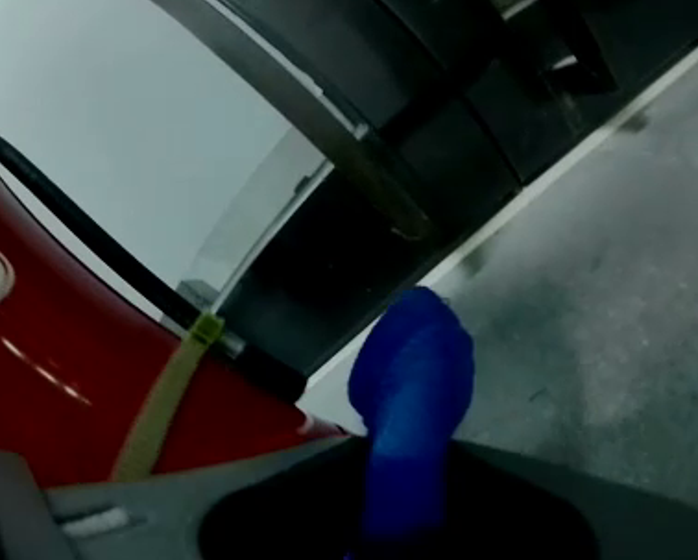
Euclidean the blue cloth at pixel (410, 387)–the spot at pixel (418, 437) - 1.7 cm
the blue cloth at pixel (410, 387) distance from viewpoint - 8.9 cm
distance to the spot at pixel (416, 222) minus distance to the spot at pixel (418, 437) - 13.2 cm
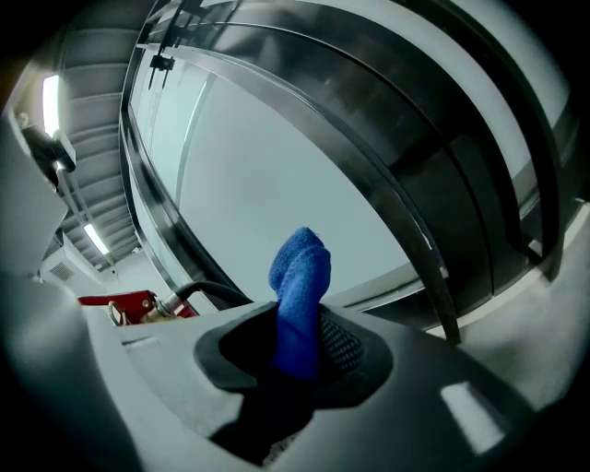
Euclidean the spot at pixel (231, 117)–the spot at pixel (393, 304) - 53.0 cm
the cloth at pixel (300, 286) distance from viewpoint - 8.8 cm
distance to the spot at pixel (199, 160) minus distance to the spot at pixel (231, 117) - 9.6 cm
